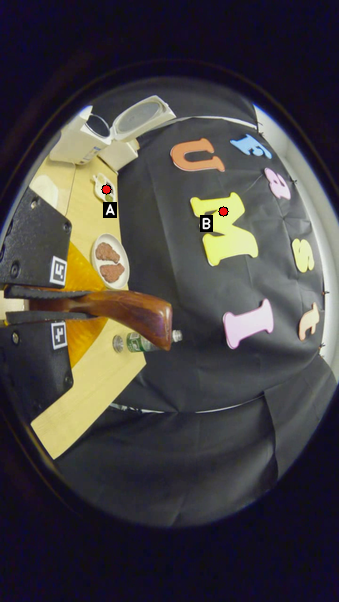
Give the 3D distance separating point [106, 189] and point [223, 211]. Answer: 59.3 cm
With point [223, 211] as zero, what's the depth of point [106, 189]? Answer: -12.1 cm
